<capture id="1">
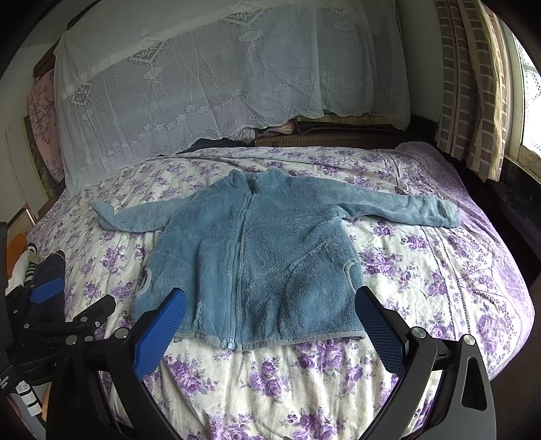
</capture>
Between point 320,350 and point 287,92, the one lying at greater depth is point 287,92.
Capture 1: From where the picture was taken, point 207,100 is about 72.4 cm away.
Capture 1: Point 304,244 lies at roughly 32.8 cm from the camera.
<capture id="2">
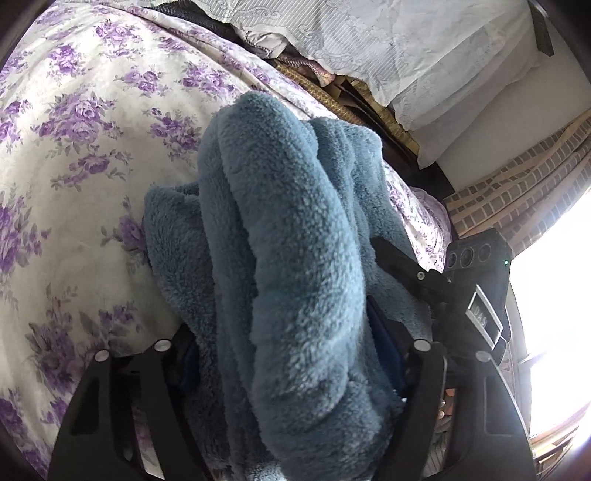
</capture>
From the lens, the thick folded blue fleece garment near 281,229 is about 6.7 cm away.
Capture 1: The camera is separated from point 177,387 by 16.8 cm.
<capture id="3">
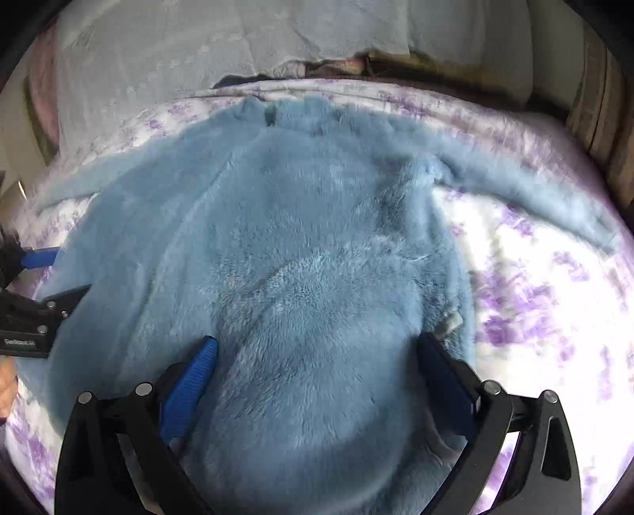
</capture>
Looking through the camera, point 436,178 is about 15.8 cm away.
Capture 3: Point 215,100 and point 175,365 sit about 61.8 cm from each other.
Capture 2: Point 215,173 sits 8.0 cm from the camera.
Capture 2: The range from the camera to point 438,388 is 5.2 cm.
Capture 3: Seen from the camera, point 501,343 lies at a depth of 9.8 cm.
